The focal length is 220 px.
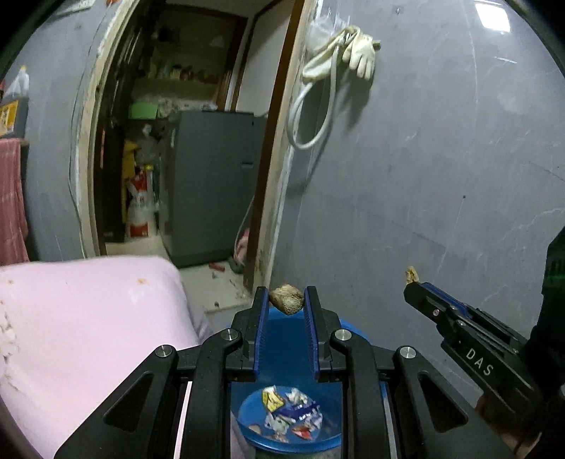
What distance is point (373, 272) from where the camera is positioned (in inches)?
25.58

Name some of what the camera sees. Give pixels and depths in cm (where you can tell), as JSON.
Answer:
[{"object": "doorway", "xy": [106, 141]}, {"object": "blue bucket", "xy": [352, 330]}, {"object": "pink cloth", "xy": [88, 335]}, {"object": "grey wall", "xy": [441, 176], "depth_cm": 44.1}, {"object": "white glove", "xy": [361, 53]}, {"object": "grey cabinet", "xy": [212, 183], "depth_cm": 103.7}]

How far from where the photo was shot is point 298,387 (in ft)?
1.498

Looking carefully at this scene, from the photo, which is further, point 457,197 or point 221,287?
point 221,287

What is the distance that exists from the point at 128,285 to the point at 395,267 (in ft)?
2.118

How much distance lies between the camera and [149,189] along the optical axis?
1308 millimetres

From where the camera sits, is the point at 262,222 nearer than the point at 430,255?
No

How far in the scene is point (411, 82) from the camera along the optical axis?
0.437 metres

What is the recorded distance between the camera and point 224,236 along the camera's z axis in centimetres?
121.1

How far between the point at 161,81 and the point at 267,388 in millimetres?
2112

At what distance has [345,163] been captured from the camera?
2.301ft

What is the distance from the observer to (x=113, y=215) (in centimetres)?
112.9

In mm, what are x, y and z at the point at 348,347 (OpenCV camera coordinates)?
(23, 39, 68)

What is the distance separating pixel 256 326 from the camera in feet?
0.266

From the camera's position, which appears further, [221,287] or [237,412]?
[221,287]

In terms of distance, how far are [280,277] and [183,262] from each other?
1.844 ft

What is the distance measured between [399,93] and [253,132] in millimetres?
789

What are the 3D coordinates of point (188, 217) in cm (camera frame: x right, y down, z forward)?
(-48.9, -10.5, 103.2)
